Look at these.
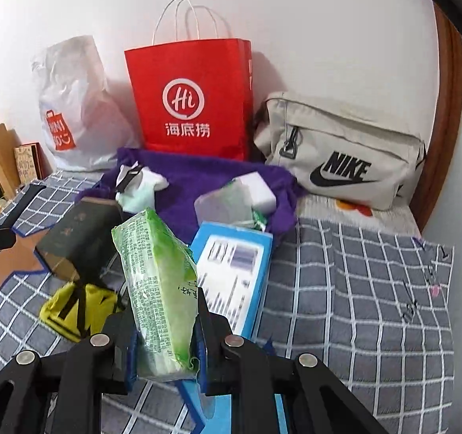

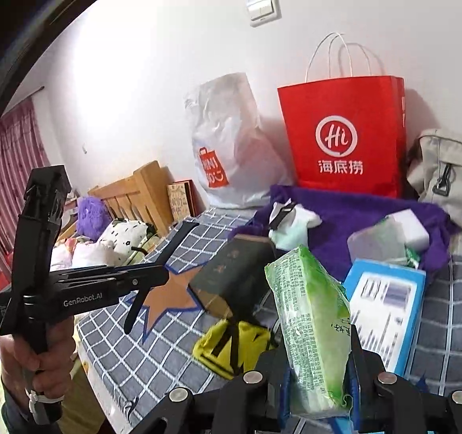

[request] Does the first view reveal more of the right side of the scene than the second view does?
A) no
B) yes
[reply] B)
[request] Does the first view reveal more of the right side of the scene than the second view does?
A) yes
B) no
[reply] A)
